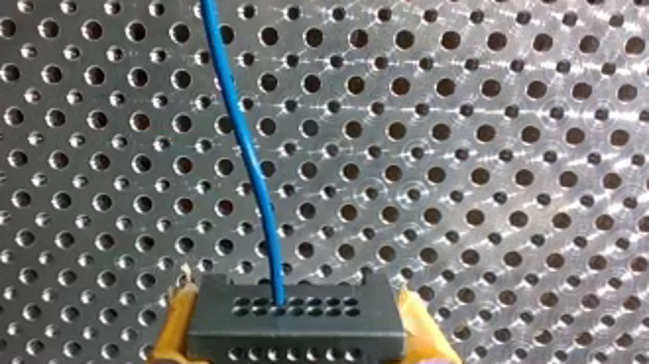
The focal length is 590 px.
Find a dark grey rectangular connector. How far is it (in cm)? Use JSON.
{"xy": [335, 329], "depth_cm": 11.1}
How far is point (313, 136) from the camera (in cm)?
27.7
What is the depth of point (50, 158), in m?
0.29
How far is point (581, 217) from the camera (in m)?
0.28
